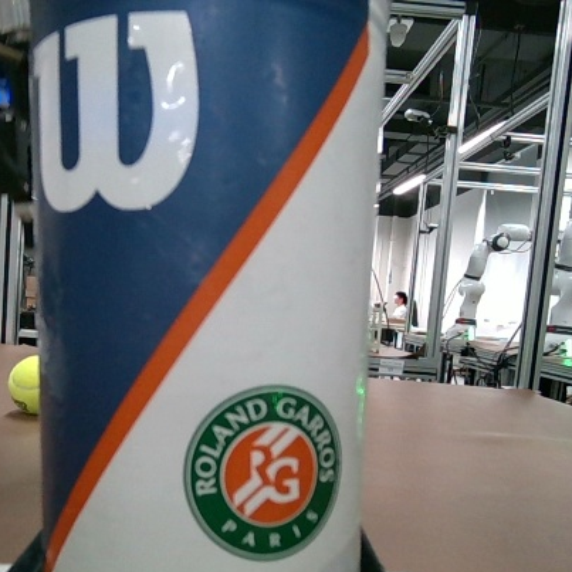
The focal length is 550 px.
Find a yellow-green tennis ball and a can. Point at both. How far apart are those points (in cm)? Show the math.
Yellow-green tennis ball: at (24, 376), depth ≈ 59.8 cm
Can: at (206, 128), depth ≈ 8.1 cm
Offset across the image ≈ 24.0 cm
Depth offset = 59.8 − 8.1 = 51.7 cm
Distance = √(offset across the image² + depth offset²) = √(24.0² + 51.7²) = 57.0 cm
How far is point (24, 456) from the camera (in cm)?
47.7
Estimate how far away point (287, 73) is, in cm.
8.3
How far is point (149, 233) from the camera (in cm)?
8.4
